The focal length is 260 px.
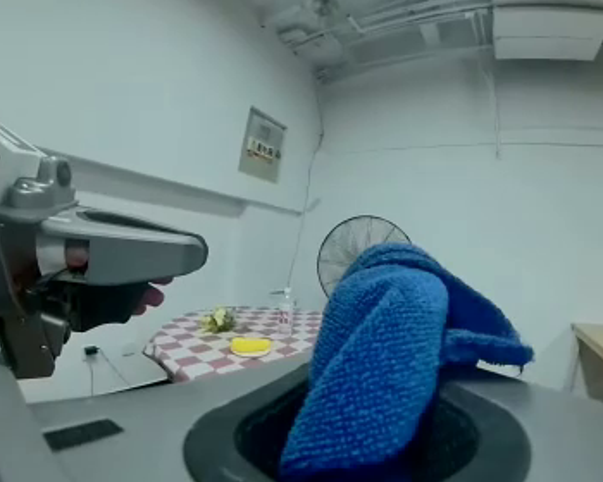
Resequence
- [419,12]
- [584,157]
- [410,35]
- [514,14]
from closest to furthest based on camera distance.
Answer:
[514,14] < [584,157] < [419,12] < [410,35]

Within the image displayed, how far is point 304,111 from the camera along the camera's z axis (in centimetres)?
231.8

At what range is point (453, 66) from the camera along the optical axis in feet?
5.48

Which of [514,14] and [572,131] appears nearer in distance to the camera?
[514,14]

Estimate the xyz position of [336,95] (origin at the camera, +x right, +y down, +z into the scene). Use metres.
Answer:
(0.309, -1.482, 2.388)

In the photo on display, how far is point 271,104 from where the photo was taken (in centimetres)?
202.3

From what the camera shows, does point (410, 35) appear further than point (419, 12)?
Yes

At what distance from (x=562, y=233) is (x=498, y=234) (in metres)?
0.47

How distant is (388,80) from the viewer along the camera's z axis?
80.69 inches

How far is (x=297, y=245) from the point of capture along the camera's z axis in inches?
101.42

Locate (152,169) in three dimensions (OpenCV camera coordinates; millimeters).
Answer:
(-888, -398, 1454)

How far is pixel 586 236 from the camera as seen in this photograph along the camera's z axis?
3.626ft

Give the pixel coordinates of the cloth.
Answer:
(383, 358)

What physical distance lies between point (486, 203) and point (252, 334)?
1758 millimetres

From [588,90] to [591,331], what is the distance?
1829mm

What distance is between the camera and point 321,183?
8.043 ft

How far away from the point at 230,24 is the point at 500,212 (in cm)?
244.6

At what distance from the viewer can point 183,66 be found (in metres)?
1.43
